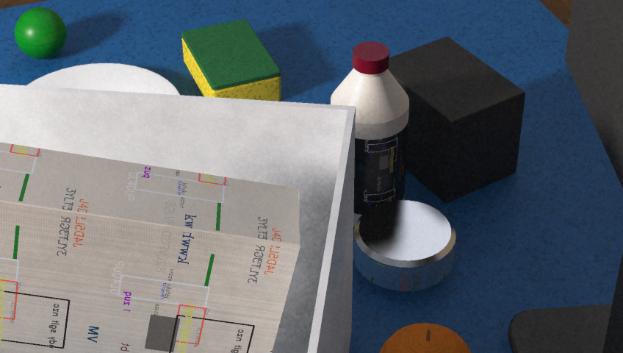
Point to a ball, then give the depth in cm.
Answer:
(40, 33), 126.4 cm

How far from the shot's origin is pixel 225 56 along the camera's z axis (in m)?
1.235

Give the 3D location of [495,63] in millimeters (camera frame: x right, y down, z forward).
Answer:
(192, -118, 1287)

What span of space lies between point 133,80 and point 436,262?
40.6 cm

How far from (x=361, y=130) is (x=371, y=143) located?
0.049 ft

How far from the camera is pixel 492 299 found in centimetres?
101.1

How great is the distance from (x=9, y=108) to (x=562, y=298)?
466mm

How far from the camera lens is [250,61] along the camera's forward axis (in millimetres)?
1228

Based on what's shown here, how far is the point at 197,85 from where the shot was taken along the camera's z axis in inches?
49.58

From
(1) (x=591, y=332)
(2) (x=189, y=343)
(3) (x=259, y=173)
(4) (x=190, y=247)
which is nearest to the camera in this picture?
(4) (x=190, y=247)

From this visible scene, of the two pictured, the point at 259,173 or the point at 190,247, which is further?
the point at 259,173

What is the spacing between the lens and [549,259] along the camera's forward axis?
1.049 metres

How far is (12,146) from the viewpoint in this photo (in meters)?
0.770

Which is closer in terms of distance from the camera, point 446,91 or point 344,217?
point 344,217

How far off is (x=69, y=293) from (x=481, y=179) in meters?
0.466

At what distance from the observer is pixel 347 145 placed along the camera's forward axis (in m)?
0.811

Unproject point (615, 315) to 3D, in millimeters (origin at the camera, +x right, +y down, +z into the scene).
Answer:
(215, 99, 871)

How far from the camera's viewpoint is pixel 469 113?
105.9 centimetres

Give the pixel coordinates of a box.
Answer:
(458,118)
